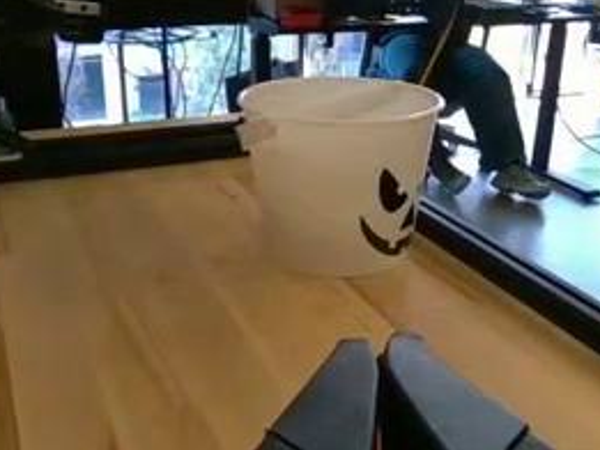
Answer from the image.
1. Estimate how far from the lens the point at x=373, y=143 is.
The camera is separated from the point at x=373, y=143 by 19.0 in.
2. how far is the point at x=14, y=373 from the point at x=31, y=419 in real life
The Euclidean distance from the point at x=31, y=419 to the point at x=14, y=373 measures 1.8 in.
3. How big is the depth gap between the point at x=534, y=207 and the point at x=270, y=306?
Seen from the camera, the point at x=534, y=207 lies further off than the point at x=270, y=306 by about 105.0 in.
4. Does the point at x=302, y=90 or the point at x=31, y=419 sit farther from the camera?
Between the point at x=302, y=90 and the point at x=31, y=419, the more distant from the lens is the point at x=302, y=90.
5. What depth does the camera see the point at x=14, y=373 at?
From the viewpoint of this photo, the point at x=14, y=373 is 16.2 in away.
